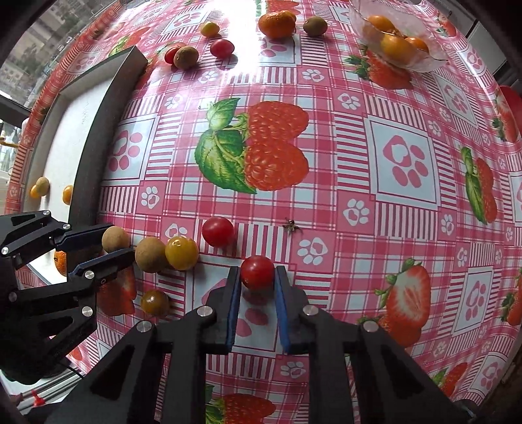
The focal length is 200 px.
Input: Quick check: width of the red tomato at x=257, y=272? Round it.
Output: 2 cm
